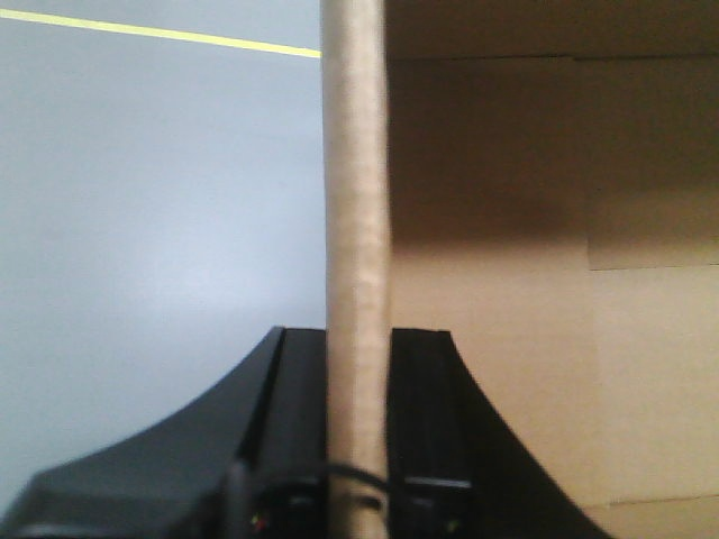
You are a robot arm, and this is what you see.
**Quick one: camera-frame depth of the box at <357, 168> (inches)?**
3.6

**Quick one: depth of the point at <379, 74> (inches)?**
3.6

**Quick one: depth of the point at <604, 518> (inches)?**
11.7

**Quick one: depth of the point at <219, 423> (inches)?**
3.1

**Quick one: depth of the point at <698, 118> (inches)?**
13.2

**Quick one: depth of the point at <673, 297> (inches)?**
12.8

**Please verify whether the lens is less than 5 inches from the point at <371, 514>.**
yep

